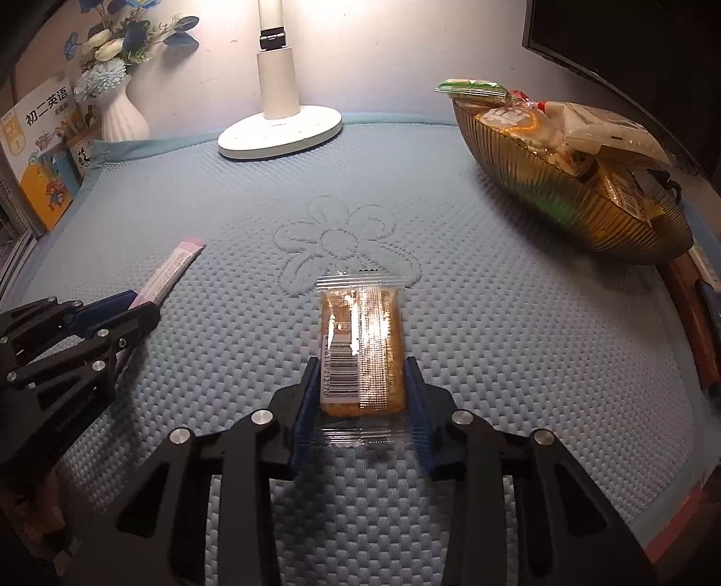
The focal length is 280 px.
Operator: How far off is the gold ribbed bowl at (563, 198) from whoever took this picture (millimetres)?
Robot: around 133mm
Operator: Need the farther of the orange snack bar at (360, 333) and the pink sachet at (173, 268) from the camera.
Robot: the pink sachet
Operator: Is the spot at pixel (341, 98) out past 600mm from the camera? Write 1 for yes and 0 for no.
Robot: 0
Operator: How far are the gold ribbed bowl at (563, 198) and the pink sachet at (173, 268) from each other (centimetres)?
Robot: around 26.8cm
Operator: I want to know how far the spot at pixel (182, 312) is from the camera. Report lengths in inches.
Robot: around 5.7in
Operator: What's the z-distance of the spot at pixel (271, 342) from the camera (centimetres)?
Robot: around 13.6cm
